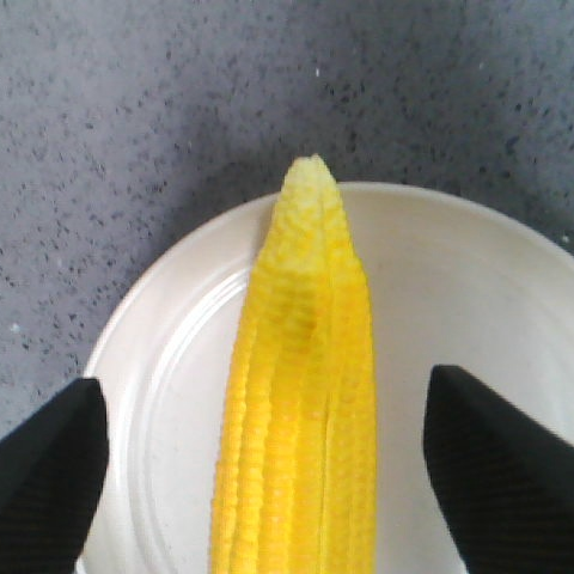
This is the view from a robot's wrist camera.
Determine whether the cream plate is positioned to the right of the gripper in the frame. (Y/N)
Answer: Y
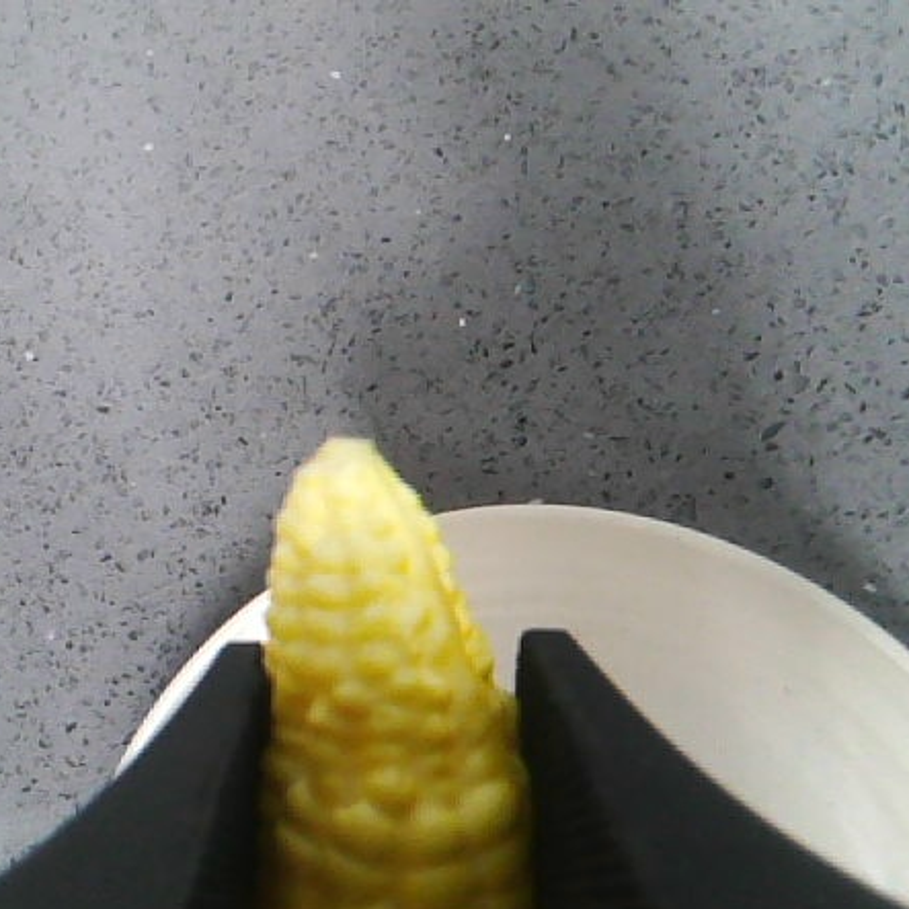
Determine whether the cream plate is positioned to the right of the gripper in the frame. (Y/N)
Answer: Y
